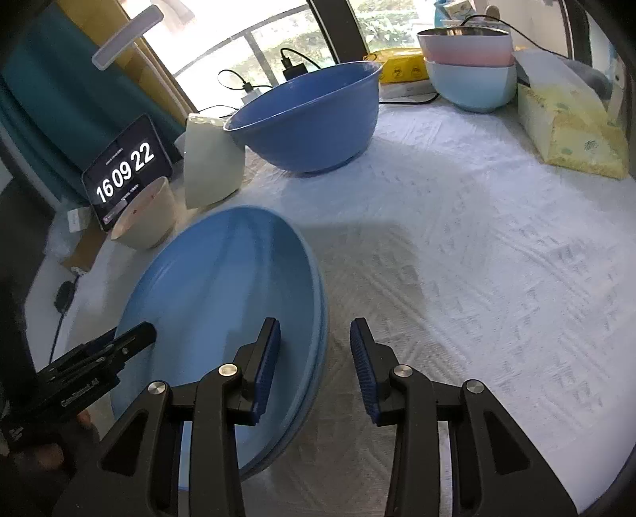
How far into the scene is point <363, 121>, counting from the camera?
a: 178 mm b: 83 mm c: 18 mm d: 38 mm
a
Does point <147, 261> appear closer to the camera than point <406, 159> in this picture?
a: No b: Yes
a
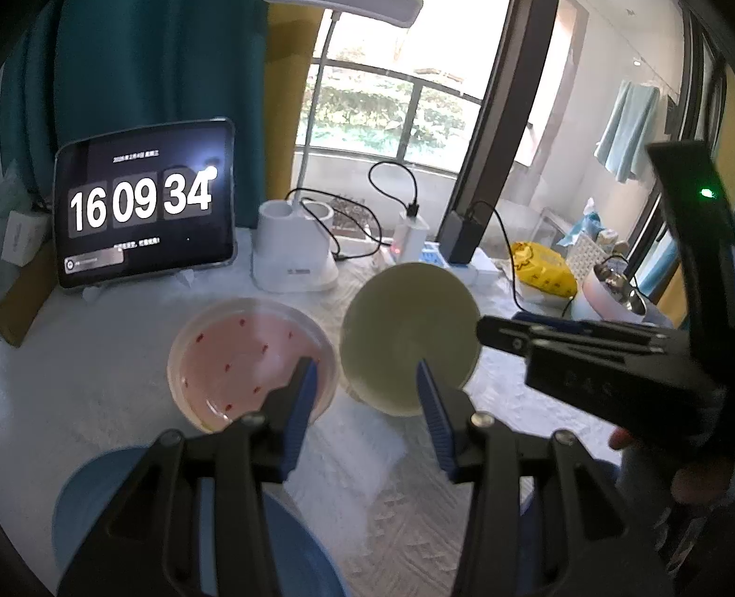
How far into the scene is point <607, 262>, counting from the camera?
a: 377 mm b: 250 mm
a
